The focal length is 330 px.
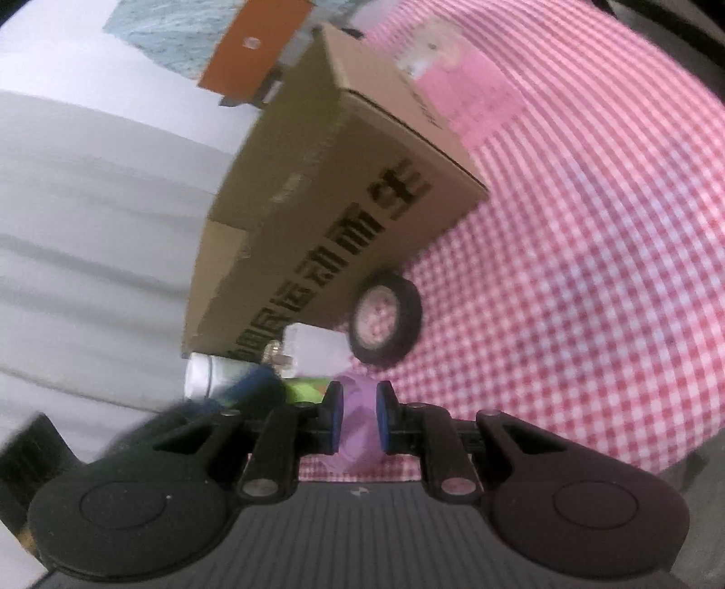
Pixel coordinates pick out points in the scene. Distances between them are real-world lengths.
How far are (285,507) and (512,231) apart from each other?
177 millimetres

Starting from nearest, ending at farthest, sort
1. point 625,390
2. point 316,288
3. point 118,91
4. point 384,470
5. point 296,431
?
point 296,431
point 625,390
point 384,470
point 316,288
point 118,91

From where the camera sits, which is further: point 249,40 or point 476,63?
point 249,40

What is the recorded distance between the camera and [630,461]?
99 millimetres

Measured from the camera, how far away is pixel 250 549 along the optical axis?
0.129 ft

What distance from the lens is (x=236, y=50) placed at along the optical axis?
80.6cm

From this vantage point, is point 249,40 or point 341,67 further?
point 249,40

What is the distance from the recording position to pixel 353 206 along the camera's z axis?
18.9 centimetres

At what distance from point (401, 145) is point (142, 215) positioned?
1.43 m

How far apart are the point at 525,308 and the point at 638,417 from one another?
0.265ft

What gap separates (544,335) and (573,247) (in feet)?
0.15

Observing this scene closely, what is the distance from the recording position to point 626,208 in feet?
0.40

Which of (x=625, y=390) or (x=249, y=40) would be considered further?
(x=249, y=40)

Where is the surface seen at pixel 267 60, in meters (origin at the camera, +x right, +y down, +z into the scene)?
(-0.306, -0.829, 0.869)

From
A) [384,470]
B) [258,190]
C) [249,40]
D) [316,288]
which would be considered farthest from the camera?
[249,40]

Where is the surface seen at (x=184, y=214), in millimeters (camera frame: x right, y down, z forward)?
(-763, -426, 1303)

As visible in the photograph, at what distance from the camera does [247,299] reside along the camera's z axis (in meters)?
0.25

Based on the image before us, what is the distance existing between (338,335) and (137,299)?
1.20 m

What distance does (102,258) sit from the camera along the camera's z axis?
3.430ft

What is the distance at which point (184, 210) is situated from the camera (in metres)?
1.31

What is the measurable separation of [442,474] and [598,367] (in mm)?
108

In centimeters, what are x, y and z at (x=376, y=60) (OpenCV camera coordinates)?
(1.4, -21.3, 23.4)

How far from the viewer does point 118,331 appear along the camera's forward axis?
3.375ft
